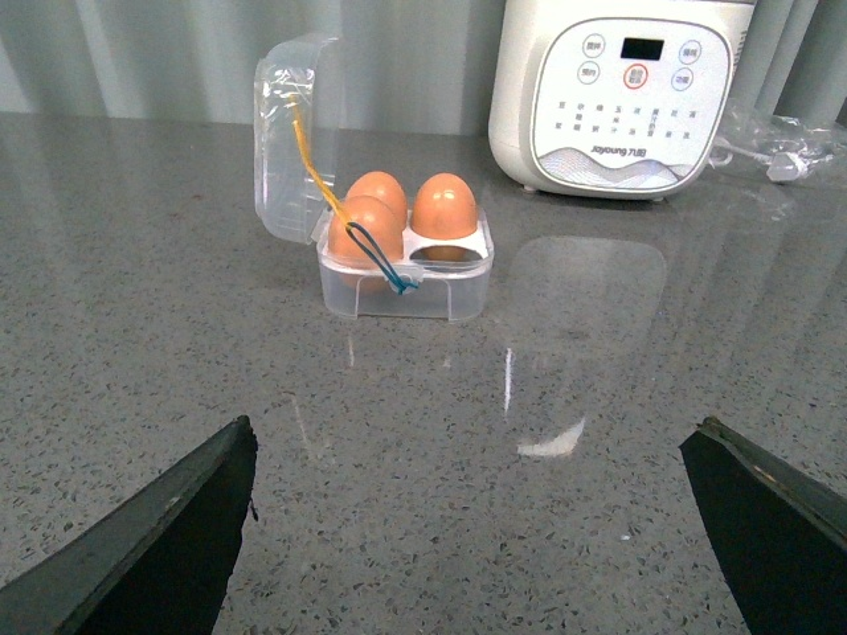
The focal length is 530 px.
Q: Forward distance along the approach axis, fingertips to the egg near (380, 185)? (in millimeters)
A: 241 mm
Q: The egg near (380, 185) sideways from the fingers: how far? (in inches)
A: Left: 1.3 in
